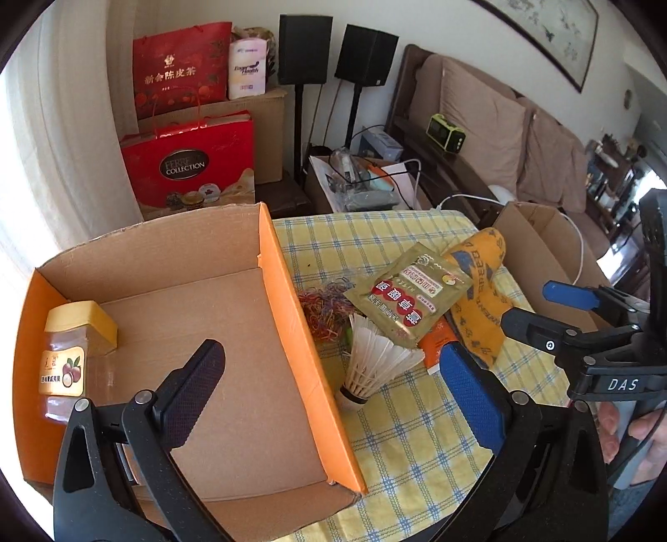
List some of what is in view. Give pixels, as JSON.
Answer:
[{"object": "orange box", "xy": [292, 334]}]

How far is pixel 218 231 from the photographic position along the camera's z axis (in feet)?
0.739

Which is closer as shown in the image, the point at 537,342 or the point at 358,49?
the point at 537,342

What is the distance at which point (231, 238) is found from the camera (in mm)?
238

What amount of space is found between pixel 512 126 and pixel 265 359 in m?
1.283

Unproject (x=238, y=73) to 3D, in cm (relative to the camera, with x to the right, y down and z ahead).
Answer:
(-22.6, -47.7, 46.4)

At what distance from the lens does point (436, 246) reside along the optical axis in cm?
36.4

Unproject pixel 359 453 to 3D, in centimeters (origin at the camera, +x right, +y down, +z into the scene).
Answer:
(2.5, 16.1, 18.1)

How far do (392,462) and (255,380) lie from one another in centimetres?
14.6

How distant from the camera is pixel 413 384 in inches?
9.02

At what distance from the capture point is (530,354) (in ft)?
0.854

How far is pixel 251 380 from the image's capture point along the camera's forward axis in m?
0.210

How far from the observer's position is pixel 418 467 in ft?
0.567

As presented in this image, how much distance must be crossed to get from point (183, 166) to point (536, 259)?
0.731 meters

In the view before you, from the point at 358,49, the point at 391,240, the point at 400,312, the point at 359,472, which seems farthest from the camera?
the point at 358,49

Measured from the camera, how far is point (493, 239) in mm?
285

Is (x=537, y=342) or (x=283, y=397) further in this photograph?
(x=283, y=397)

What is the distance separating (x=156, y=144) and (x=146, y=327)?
403 millimetres
